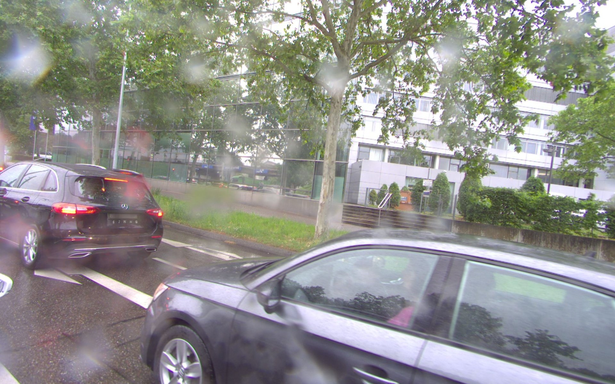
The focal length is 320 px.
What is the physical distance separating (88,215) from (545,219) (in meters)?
17.2

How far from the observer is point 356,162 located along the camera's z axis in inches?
1593

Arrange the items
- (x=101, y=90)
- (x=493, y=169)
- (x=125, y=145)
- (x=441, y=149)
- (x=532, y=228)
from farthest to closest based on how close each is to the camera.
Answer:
(x=441, y=149) > (x=125, y=145) > (x=101, y=90) > (x=532, y=228) > (x=493, y=169)

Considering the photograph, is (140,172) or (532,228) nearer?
(532,228)

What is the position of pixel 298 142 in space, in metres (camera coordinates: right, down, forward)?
(-1.12, -5.75, 32.55)

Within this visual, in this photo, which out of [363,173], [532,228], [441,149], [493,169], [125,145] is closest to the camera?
[493,169]

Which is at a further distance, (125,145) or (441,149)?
(441,149)

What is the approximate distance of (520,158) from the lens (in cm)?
4534

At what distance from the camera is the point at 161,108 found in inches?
623

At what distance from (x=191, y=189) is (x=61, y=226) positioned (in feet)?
77.6

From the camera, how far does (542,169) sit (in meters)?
46.8

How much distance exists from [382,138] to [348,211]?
8.48 m

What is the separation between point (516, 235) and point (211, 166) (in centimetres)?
2143

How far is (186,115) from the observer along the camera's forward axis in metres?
17.8

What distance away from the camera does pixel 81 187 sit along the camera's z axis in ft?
14.8

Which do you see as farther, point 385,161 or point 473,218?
point 385,161

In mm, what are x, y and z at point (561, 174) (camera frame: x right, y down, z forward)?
(20251, -1993, 25353)

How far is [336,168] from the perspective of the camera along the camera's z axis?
10.00m

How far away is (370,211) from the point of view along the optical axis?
19.7m

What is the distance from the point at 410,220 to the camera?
18.1m

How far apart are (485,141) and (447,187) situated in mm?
11930

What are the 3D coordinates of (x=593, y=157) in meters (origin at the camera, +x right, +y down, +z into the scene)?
(22.51, -3.27, 25.01)

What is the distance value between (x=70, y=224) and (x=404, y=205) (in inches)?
1226
